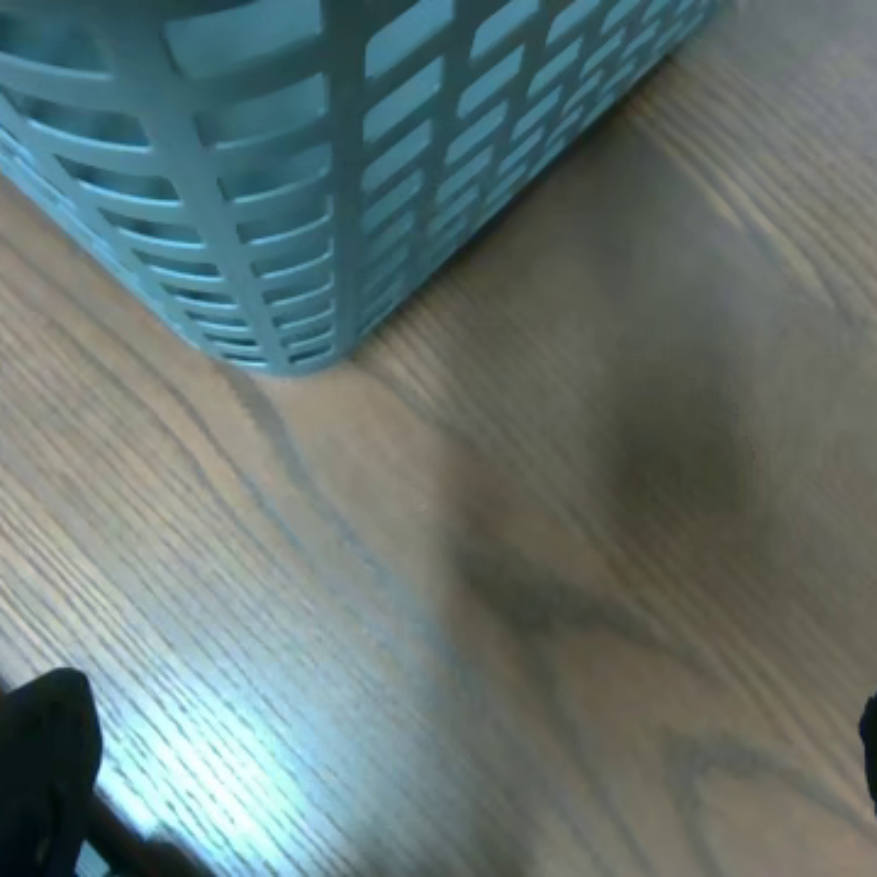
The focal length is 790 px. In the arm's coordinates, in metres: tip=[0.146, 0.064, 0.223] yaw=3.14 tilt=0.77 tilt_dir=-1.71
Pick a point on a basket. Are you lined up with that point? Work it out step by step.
Basket: at (271, 147)
Going straight down, the gripper lands at: (393, 699)
Error right in the picture: about -0.038 m
Error up in the picture: about 0.114 m
Picture right, in the arm's axes = (cos(yaw), sin(yaw)) = (cos(3.14), sin(3.14)) = (-1.000, 0.002)
Picture up, in the arm's axes = (-sin(yaw), cos(yaw)) = (-0.002, -1.000)
Move = error right * picture right + error up * picture up = -0.038 * (-1.000, 0.002) + 0.114 * (-0.002, -1.000) = (0.038, -0.114) m
Target = tip + move = (0.146, 0.064) + (0.038, -0.114) = (0.184, -0.050) m
Distance to move = sqrt(0.038^2 + (-0.114)^2) = 0.120 m
Lined up (within 0.02 m)? 0.120 >= 0.02, so no
